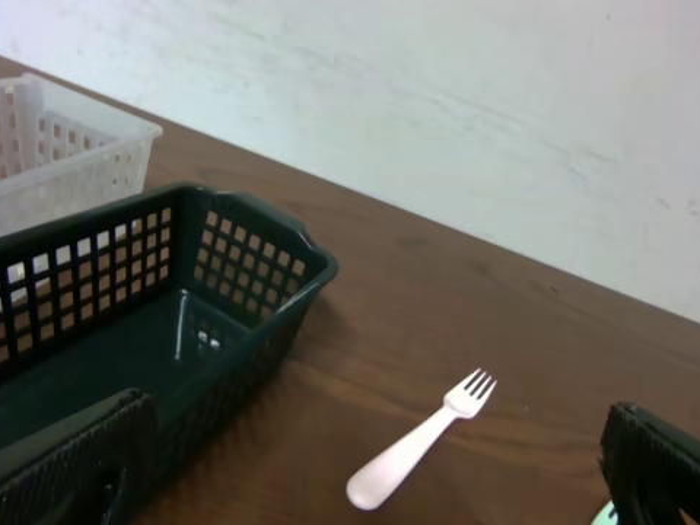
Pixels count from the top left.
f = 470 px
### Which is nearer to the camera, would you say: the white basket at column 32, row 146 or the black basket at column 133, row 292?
black basket

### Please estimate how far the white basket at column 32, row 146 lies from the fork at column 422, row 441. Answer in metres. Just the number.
0.385

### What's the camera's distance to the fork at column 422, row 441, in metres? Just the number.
0.314

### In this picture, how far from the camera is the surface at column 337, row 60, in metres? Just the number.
0.531

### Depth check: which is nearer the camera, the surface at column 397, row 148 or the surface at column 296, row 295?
surface at column 296, row 295

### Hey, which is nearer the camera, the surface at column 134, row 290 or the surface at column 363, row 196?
surface at column 134, row 290

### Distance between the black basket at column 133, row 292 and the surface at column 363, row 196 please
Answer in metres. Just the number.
0.336

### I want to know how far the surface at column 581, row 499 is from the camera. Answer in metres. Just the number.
0.311

